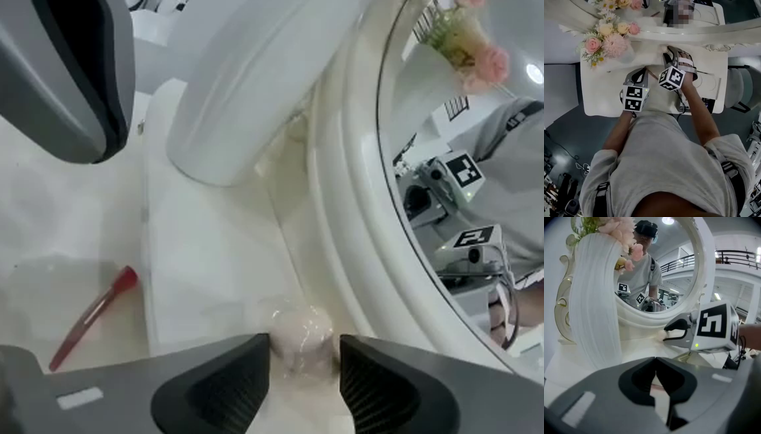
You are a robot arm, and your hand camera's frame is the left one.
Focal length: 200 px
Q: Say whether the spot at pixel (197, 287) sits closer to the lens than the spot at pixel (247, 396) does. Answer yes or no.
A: no
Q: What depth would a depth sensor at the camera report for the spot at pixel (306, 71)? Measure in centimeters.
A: approximately 13.1cm
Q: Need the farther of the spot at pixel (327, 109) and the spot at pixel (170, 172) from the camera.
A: the spot at pixel (170, 172)
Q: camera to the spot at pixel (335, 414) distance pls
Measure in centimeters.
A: approximately 10.6cm
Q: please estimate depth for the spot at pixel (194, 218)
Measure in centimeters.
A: approximately 15.9cm
